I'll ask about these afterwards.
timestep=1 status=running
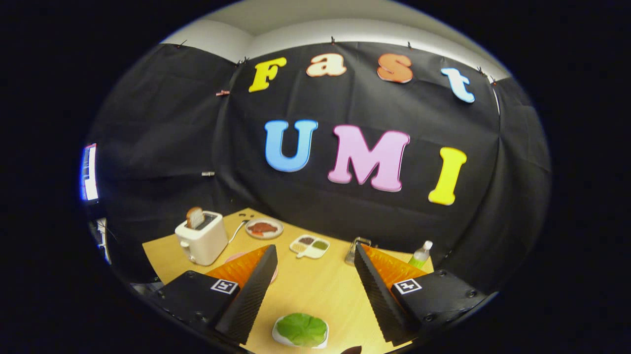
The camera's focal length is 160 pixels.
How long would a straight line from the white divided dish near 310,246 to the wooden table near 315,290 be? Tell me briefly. About 25.1 centimetres.
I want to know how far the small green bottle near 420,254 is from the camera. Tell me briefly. Estimated at 40.0 centimetres.
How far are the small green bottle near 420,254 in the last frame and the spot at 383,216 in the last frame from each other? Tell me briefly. Straight line: 31.2 centimetres.
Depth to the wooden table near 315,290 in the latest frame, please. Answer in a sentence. The camera is 41.0 centimetres from the wooden table near 315,290 in the latest frame.
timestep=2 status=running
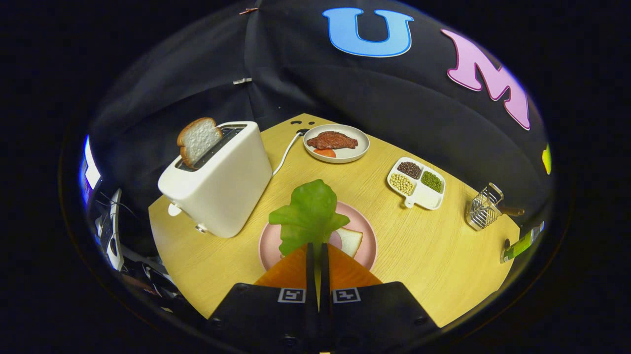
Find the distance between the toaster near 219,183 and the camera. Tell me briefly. Somewhere near 19.9 centimetres.
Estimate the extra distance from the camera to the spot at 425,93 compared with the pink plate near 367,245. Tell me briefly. 7.0 centimetres, approximately.
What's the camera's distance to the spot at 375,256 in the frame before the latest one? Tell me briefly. Looks like 11.7 centimetres.
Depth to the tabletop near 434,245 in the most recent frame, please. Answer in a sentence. Its depth is about 24.5 centimetres.
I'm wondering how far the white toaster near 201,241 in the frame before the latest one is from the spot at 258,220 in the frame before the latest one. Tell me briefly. About 43.1 centimetres.
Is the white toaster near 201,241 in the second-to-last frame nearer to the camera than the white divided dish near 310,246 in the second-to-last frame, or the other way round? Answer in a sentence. The closer one is the white toaster.
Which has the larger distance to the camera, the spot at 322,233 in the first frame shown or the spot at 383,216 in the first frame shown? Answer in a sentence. The spot at 322,233 in the first frame shown sits farther back.
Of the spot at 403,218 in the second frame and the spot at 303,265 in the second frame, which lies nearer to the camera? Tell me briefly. Looks like the spot at 303,265 in the second frame.
